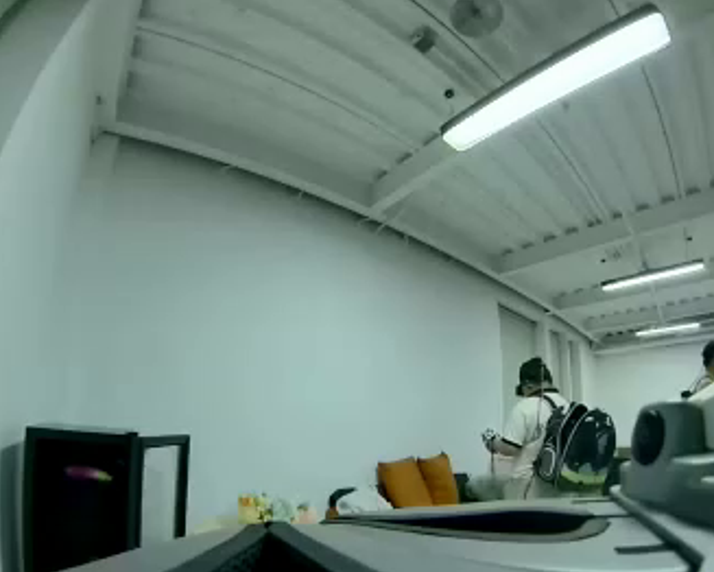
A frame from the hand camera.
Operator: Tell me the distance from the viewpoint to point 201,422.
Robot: 1.46 m
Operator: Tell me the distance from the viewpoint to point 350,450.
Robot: 2.01 m
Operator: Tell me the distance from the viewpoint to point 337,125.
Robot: 2.08 m
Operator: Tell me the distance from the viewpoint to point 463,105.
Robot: 1.99 m
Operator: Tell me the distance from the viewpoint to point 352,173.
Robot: 2.50 m
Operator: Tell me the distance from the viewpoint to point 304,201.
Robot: 2.43 m
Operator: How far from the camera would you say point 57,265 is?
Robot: 1.20 m
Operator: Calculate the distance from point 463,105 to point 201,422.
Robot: 2.34 m
